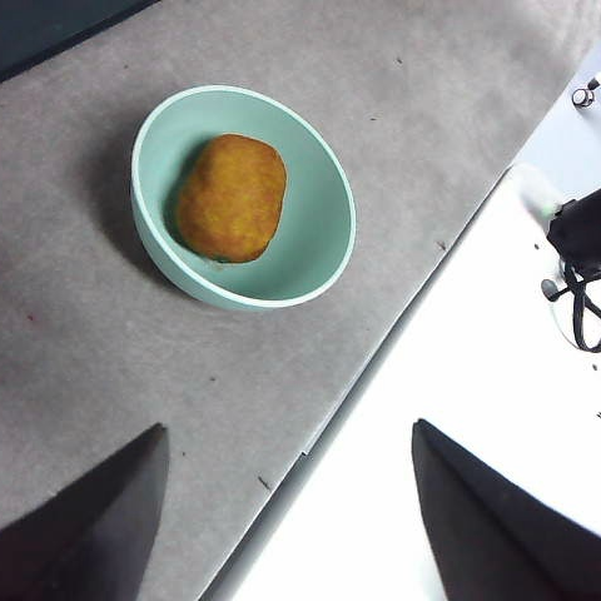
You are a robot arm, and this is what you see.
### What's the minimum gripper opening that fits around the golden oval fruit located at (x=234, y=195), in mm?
It's about 53 millimetres across.

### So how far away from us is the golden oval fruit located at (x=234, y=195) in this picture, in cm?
The golden oval fruit located at (x=234, y=195) sits about 28.6 centimetres away.

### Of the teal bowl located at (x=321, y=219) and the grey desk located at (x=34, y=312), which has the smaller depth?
The grey desk, by the look of it.

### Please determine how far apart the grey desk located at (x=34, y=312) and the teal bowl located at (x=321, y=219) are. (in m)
approx 0.157 metres

